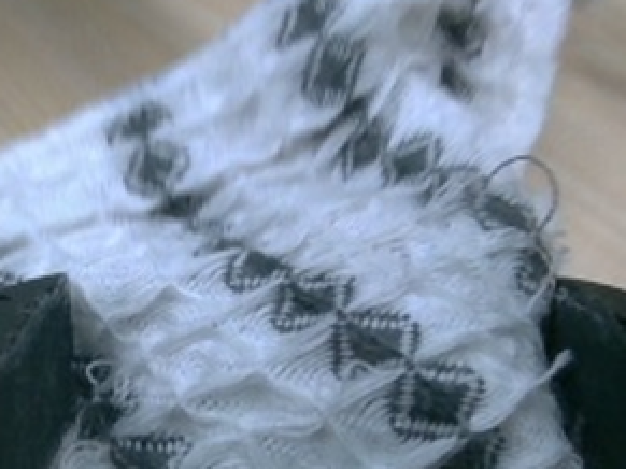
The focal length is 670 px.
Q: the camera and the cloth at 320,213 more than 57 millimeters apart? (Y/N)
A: Y.
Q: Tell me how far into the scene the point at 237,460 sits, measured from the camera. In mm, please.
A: 81 millimeters.
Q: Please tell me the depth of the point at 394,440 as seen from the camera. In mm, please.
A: 82 millimeters.
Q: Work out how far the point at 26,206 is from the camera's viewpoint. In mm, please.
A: 109 millimeters.
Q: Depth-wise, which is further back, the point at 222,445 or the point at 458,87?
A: The point at 458,87.
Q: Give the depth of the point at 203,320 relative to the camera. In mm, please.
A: 89 millimeters.
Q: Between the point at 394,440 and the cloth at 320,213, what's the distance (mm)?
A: 36 millimeters.
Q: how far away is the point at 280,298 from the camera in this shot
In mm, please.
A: 89 millimeters.
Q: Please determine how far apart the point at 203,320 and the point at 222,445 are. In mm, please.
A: 17 millimeters.
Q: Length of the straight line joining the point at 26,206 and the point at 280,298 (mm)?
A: 50 millimeters.
